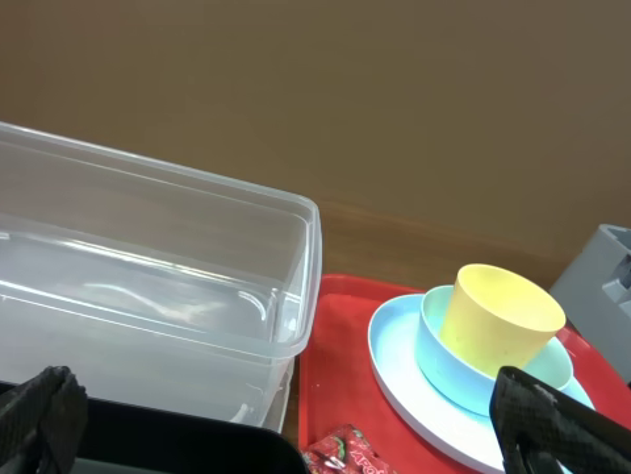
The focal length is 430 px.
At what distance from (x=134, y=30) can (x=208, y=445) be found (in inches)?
19.86

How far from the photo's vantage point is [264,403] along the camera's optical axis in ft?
0.80

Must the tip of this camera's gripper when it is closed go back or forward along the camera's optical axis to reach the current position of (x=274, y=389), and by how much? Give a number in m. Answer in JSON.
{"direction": "forward", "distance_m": 0.140}

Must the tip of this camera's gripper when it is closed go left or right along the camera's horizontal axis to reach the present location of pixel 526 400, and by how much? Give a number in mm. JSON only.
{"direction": "right", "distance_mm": 47}

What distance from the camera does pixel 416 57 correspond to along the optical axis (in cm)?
54.9

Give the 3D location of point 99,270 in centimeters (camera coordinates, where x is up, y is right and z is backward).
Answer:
(-3.0, -19.4, -37.1)

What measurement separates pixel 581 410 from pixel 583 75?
2.037 feet

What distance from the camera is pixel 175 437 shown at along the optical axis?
23.2 centimetres

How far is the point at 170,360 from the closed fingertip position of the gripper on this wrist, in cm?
13.7

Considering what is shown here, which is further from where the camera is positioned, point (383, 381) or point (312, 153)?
point (312, 153)

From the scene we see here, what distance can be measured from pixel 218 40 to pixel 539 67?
0.41 metres

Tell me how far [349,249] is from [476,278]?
202 mm

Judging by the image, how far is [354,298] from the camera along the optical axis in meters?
0.44

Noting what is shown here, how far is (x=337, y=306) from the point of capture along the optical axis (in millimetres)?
419

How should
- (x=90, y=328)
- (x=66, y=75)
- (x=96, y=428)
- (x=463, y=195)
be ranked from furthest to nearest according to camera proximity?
(x=463, y=195) > (x=66, y=75) > (x=96, y=428) > (x=90, y=328)

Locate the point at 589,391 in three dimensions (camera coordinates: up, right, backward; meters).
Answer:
(-0.141, 0.249, -0.401)

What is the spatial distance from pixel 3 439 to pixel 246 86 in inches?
21.55

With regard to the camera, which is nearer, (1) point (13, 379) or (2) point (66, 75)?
(1) point (13, 379)

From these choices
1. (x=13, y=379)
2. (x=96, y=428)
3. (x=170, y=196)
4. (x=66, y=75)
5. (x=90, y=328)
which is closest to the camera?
(x=90, y=328)

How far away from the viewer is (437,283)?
0.51 meters

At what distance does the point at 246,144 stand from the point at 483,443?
0.45 meters

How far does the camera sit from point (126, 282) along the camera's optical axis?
367 mm

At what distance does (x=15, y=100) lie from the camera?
0.56 m

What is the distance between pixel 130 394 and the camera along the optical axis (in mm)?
240

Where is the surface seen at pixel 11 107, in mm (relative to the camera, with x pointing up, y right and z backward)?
(180, -424, -564)

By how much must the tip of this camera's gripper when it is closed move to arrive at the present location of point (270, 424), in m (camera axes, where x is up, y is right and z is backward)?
(-0.091, -0.024, -0.187)

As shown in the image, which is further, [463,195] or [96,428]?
[463,195]
